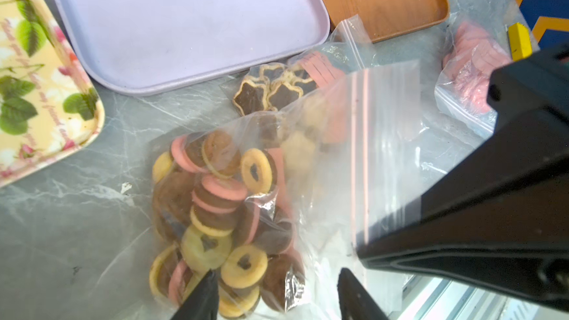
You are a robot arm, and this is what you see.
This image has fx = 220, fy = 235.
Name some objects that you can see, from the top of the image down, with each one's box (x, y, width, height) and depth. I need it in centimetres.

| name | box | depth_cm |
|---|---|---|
| clear ziplock cookie bag | [221, 16, 154, 100] | 18.5 |
| bag of pink items | [435, 18, 76, 120] | 28.1 |
| yellow block | [508, 23, 24, 38] | 37.8 |
| round cookie | [171, 135, 38, 38] | 14.4 |
| round cookie | [152, 152, 21, 32] | 14.7 |
| round cookie | [149, 244, 30, 54] | 13.4 |
| round cookie | [168, 260, 25, 46] | 12.8 |

